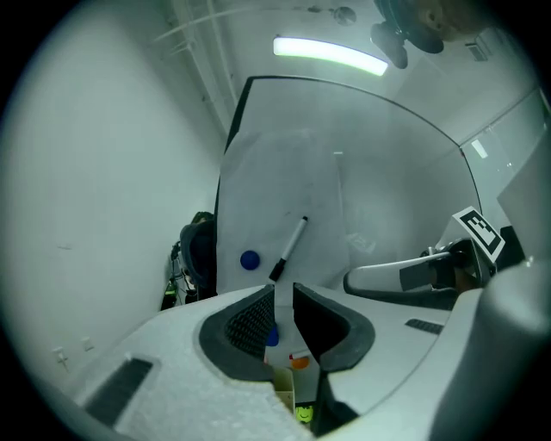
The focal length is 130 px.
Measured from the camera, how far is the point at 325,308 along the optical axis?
6.8 cm

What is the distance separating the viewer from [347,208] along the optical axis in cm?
20.9

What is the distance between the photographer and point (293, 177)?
211mm

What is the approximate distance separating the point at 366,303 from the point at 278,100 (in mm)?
414

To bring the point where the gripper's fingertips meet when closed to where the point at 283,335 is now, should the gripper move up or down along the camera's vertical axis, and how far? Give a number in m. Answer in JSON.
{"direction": "down", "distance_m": 0.135}

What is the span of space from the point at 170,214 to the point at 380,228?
1.844 m

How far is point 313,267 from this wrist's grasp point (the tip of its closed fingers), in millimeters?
94

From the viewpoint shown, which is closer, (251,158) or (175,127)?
(251,158)

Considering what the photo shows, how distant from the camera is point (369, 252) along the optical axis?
195mm

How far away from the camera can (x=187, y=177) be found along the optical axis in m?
1.554

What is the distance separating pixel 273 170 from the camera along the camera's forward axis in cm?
21.2

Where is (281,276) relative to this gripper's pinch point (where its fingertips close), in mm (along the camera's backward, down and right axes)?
(-81, 32, -2)

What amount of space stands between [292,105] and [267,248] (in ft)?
1.106

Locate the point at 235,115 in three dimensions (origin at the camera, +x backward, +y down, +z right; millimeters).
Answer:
(-250, -246, -100)

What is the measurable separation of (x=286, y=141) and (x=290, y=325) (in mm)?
314

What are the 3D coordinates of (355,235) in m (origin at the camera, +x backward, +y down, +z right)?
(-0.201, 0.026, 0.131)

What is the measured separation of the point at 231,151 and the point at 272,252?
0.189 meters

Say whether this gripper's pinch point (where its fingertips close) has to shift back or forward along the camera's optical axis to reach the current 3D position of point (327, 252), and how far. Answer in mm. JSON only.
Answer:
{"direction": "forward", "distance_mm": 82}

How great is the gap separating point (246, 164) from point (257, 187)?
0.049m

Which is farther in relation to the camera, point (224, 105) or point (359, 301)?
point (224, 105)

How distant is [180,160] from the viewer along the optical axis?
1.380 m

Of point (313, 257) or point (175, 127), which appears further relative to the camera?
point (175, 127)

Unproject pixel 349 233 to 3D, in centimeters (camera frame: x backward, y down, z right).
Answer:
(-20.1, 2.2, 12.1)

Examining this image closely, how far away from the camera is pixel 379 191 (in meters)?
0.217

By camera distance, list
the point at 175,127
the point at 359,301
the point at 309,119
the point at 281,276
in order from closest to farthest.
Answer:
the point at 359,301 → the point at 281,276 → the point at 309,119 → the point at 175,127

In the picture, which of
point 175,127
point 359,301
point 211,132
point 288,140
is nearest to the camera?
point 359,301

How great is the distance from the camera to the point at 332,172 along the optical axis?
210 millimetres
